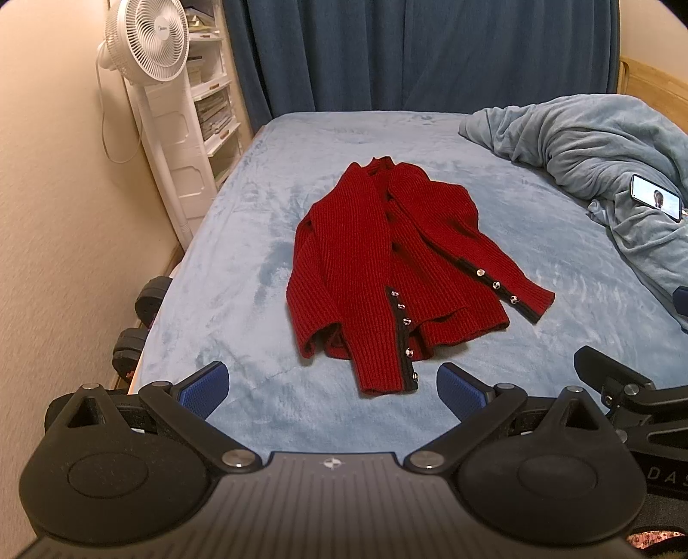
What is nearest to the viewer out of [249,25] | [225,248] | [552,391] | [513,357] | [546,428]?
[546,428]

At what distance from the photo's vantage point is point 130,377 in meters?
0.843

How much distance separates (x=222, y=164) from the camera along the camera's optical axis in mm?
1351

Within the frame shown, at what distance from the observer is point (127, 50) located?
20.18 inches

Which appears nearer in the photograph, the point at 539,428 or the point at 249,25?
the point at 539,428

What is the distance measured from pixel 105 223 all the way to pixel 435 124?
4.437 ft

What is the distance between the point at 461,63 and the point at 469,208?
1.126 meters

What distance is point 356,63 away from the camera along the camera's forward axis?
1.260m

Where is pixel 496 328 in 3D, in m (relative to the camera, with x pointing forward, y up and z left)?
(0.465, -0.065, -0.255)

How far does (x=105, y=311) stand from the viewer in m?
0.847

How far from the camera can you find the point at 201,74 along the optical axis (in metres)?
1.152

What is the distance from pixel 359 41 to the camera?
117.7cm

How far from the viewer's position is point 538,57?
3.589 ft

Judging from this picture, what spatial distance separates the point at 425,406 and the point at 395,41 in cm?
154.6

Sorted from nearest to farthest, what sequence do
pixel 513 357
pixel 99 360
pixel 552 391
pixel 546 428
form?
pixel 546 428 < pixel 552 391 < pixel 513 357 < pixel 99 360

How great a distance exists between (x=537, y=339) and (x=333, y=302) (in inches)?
13.14

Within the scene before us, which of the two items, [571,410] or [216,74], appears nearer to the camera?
[571,410]

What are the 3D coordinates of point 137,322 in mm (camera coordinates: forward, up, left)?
(1020, -128, 726)

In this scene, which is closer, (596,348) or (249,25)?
(596,348)

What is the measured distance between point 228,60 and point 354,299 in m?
1.459

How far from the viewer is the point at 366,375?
40.7 cm

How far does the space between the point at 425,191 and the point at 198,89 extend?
96.7 centimetres

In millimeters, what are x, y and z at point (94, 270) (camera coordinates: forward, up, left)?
(801, 52, 754)
